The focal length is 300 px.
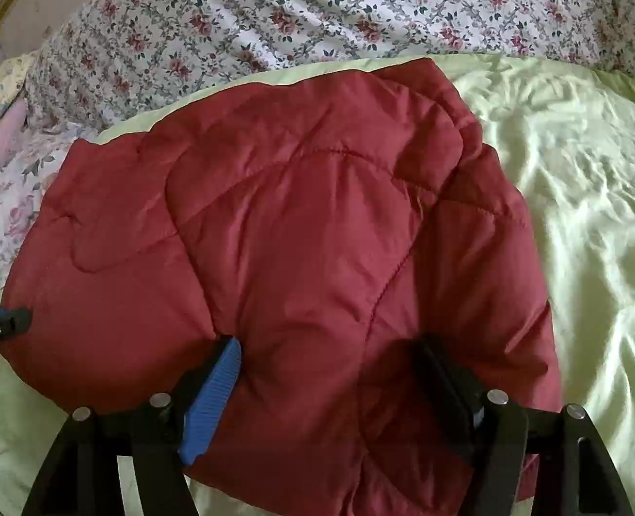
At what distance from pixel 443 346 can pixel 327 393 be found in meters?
0.05

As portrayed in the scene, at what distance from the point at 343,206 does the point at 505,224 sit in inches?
2.92

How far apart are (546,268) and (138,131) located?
2.083 feet

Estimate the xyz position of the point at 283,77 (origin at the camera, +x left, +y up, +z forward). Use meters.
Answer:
(0.058, 0.297, 0.428)

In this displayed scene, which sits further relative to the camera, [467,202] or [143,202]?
[143,202]

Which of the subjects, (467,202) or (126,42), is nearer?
(467,202)

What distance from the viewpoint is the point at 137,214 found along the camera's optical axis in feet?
0.52

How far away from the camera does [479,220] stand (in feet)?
0.39

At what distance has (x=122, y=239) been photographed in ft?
0.49

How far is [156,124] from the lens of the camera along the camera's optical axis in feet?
0.83

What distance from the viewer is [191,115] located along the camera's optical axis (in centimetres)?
22.9

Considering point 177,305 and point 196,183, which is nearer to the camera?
point 177,305

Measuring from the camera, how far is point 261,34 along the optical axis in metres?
0.40

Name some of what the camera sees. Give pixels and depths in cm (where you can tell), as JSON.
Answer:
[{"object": "floral quilt", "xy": [344, 1]}, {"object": "jacket", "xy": [295, 244], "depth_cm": 12.4}]

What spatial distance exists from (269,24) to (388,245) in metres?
0.48

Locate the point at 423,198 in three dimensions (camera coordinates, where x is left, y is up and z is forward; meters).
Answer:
(-0.051, 0.029, 0.135)

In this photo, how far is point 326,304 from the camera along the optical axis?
4.41 inches

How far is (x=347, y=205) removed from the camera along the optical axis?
5.17 inches
